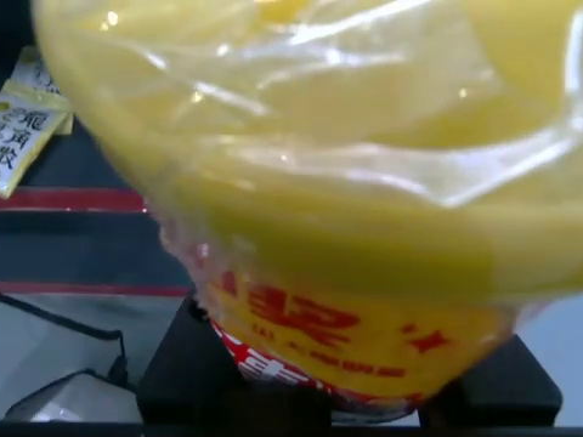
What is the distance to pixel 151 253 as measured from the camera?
98.5 cm

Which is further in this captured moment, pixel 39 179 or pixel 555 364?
pixel 555 364

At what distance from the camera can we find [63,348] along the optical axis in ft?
3.221

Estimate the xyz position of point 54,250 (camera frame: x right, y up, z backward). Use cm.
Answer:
(-59.0, -8.1, -99.1)

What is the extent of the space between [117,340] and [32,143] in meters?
0.561

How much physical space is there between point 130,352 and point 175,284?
0.695 feet

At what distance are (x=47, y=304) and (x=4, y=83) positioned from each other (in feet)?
1.892

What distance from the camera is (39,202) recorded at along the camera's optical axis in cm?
62.4

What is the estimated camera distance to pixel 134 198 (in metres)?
0.616

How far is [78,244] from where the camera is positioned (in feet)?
3.262

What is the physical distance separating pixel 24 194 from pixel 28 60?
257mm

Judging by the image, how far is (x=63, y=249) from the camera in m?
0.990

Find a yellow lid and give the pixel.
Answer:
[366, 170]

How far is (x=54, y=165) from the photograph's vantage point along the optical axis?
63.2cm

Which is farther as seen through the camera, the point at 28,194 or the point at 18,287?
the point at 18,287

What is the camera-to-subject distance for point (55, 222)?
3.316 feet

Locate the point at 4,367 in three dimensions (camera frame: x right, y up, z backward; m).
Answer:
(-0.698, -0.362, -0.968)
